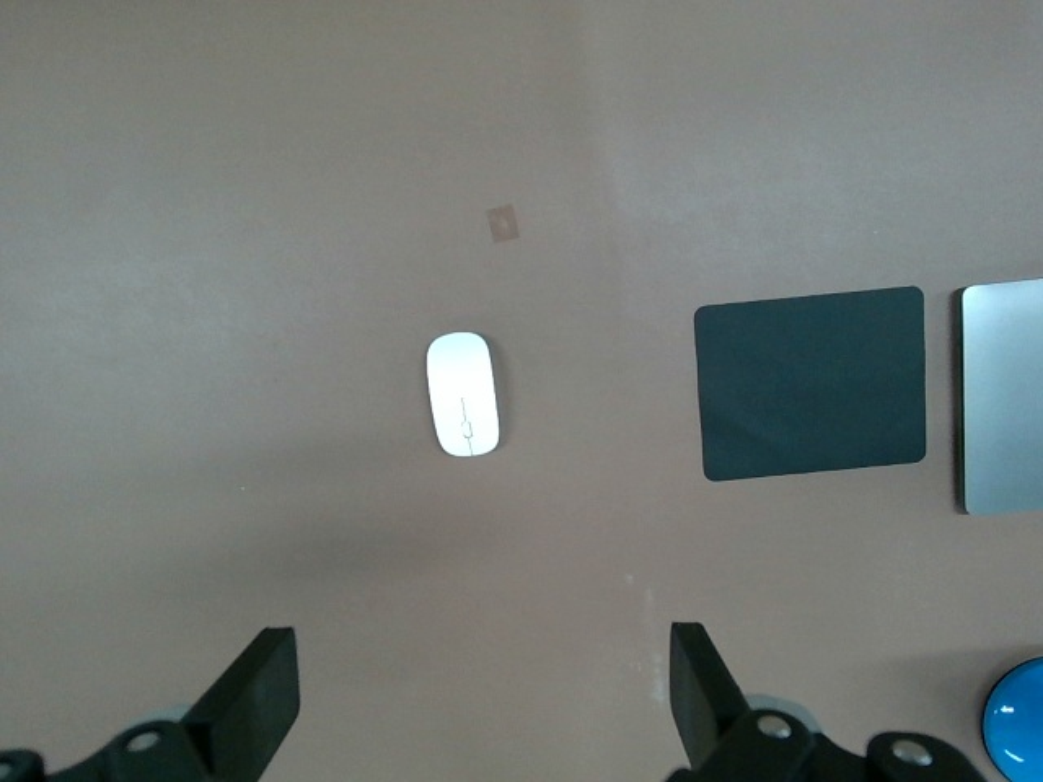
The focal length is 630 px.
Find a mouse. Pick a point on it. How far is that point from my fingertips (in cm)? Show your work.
Where the fingertips would meet: pixel (486, 636), depth ≈ 16.4 cm
Mouse: pixel (462, 383), depth ≈ 56.2 cm
Forward = object depth − fingertip depth = 56.2 − 16.4 = 39.8 cm
Right of the fingertips ≈ -4.7 cm
Down from the fingertips ≈ -7.5 cm
Straight-line distance = √(forward² + right² + down²) = √(39.8² + (-4.7)² + (-7.5)²) = 40.8 cm
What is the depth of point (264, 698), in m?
0.132
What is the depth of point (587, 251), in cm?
55.9
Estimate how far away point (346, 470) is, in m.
0.586
